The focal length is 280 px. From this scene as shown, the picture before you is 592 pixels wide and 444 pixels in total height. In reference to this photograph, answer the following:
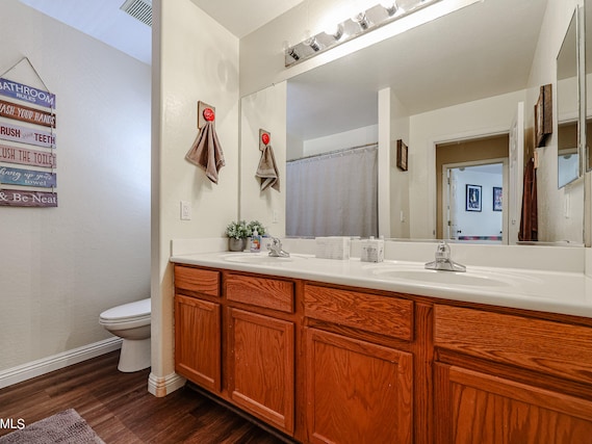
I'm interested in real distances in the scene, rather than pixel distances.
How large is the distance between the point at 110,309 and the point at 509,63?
108 inches

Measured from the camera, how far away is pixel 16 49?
1736 mm

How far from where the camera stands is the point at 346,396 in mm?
1020

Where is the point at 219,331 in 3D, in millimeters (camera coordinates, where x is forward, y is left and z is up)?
(1427, 394, -555)

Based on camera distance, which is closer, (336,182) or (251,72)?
(336,182)

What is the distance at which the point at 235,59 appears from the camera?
84.9 inches

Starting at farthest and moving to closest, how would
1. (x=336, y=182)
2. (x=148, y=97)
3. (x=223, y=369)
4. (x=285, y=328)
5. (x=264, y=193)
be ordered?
1. (x=148, y=97)
2. (x=264, y=193)
3. (x=336, y=182)
4. (x=223, y=369)
5. (x=285, y=328)

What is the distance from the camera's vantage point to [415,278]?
1.21 meters

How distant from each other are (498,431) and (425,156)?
1.11 metres

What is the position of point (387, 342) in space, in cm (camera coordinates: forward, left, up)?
(95, -30, -39)

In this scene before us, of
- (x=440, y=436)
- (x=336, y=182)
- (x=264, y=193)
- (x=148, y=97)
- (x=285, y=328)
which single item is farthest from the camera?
(x=148, y=97)

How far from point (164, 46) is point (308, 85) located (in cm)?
90

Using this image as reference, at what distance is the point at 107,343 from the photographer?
85.4 inches

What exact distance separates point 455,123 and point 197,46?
1643mm

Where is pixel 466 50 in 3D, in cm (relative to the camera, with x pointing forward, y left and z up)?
(137, -79, 80)

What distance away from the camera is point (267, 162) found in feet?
6.75

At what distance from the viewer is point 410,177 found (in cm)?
149

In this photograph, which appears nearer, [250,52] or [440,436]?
[440,436]

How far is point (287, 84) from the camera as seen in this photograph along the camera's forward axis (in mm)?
1941

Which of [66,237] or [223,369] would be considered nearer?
[223,369]

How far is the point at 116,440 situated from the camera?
1.27 m

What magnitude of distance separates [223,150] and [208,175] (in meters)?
0.29

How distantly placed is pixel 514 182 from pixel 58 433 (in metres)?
2.37
